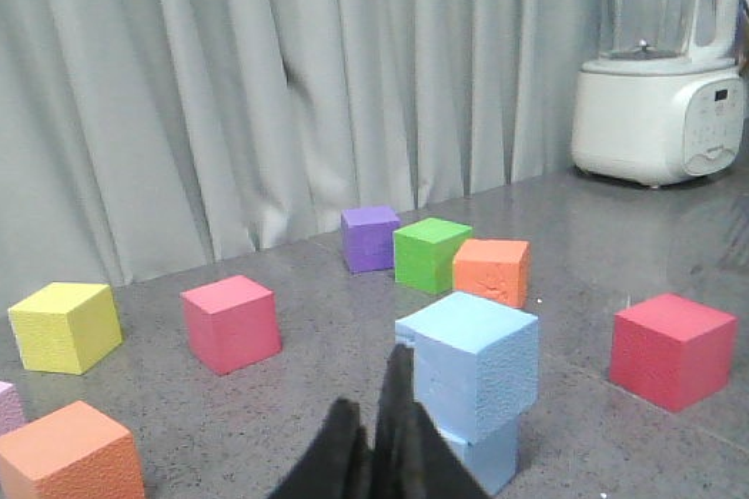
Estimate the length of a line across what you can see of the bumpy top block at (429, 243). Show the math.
Real size ≈ 7.9 cm
Opposite edges: (415, 287), (438, 219)
Apparent size = √((438 − 415)² + (287 − 219)²) = 72 px
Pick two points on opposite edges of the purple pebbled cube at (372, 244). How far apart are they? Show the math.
Real size ≈ 7.7 cm
Opposite edges: (369, 206), (374, 270)
Apparent size = √((374 − 369)² + (270 − 206)²) = 64 px
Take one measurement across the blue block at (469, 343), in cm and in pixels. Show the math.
Real size ≈ 8.3 cm
Opposite edges: (446, 296), (507, 421)
Apparent size = √((507 − 446)² + (421 − 296)²) = 139 px
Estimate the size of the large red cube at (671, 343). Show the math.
Real size ≈ 8.8 cm
Opposite edges: (661, 406), (680, 296)
Apparent size = √((680 − 661)² + (406 − 296)²) = 112 px
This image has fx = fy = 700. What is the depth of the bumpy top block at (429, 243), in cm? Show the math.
Depth = focal length × real size ÷ apparent size = 700 × 7.9 ÷ 72 = 76.8 cm
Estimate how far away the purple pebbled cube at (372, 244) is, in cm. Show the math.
Depth = focal length × real size ÷ apparent size = 700 × 7.7 ÷ 64 = 84.2 cm
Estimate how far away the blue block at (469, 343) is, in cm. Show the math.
Depth = focal length × real size ÷ apparent size = 700 × 8.3 ÷ 139 = 41.8 cm
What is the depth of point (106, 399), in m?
0.57
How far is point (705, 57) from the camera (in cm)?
99.5
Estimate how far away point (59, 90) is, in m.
0.70
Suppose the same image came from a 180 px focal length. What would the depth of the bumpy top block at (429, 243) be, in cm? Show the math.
Depth = focal length × real size ÷ apparent size = 180 × 7.9 ÷ 72 = 19.8 cm
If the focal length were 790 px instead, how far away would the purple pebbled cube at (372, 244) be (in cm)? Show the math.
Depth = focal length × real size ÷ apparent size = 790 × 7.7 ÷ 64 = 95.0 cm
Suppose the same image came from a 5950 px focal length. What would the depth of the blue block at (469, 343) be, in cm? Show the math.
Depth = focal length × real size ÷ apparent size = 5950 × 8.3 ÷ 139 = 355.3 cm
